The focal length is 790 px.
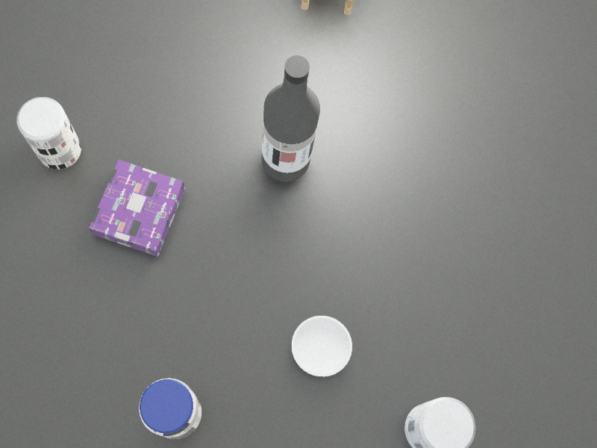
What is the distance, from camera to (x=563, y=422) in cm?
114.3

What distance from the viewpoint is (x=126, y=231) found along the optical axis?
1150mm

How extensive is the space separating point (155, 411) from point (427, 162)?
22.60 inches

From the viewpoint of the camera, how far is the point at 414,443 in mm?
1082

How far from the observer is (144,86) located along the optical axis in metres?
1.256

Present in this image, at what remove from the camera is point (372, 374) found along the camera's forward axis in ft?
3.760

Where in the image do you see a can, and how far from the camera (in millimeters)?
[440,425], 1023 millimeters

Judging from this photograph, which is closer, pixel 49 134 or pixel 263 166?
pixel 49 134

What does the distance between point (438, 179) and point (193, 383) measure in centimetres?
48.9

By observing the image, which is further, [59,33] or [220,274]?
[59,33]

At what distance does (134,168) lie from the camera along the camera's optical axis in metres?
1.179

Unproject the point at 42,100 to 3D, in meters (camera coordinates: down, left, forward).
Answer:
(-0.174, 0.360, 1.107)

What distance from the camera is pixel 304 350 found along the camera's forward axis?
3.759 feet

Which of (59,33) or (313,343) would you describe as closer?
(313,343)

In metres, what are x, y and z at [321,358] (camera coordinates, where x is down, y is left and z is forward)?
(0.196, -0.033, 1.144)

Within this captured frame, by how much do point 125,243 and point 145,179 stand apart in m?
0.100

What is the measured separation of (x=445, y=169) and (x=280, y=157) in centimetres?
28.3

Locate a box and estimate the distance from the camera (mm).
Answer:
(137, 207), 1162 mm

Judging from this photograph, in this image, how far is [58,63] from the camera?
125.9cm

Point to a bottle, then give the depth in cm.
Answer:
[289, 123], 103.3 cm

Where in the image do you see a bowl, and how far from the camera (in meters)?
(322, 346), 1.149 meters
